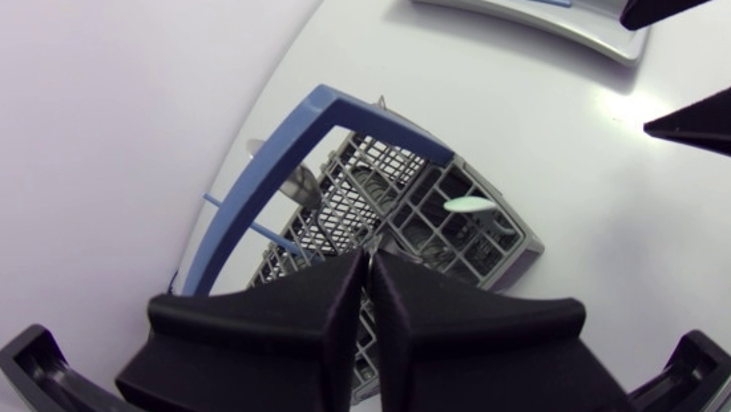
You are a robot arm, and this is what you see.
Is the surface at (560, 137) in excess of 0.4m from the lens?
no
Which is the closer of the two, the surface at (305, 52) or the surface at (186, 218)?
The surface at (305, 52) is closest.
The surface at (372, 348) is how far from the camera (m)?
Approximately 0.178m.
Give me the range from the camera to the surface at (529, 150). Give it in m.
About 0.245m.
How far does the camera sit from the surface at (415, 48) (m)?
It's roughly 0.354m from the lens.
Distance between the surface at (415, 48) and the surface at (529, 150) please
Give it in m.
It's about 0.211m.
